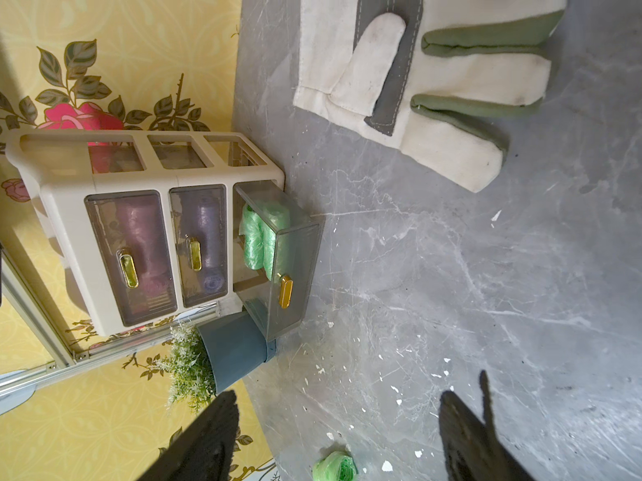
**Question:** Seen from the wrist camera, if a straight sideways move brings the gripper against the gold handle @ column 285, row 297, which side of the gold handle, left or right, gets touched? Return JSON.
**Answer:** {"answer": "right"}

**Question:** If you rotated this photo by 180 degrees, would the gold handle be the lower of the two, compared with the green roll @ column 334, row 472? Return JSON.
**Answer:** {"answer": "yes"}

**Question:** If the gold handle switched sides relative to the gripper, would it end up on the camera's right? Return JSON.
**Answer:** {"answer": "yes"}

